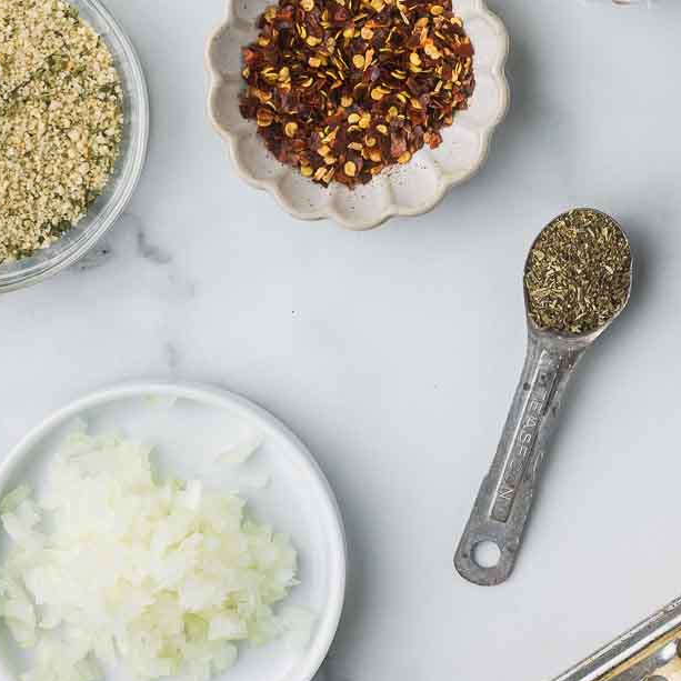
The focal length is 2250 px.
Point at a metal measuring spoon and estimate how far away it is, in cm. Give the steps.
Pixel: (526, 441)
Opposite edges: (473, 581), (606, 218)
Size in the image = sqrt((606 - 473)**2 + (581 - 218)**2) = 387 px
Actual size ~ 10.1 cm
Distance from the camera = focal length * actual size / size in the image = 2250 * 10.1 / 387 = 58.7 cm
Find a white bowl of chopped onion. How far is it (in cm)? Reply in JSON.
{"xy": [158, 569], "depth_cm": 57.3}
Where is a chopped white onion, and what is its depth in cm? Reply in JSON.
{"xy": [140, 573], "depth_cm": 57.5}
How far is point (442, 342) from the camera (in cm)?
59.6
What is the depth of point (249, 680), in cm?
58.9
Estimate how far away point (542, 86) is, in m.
0.592
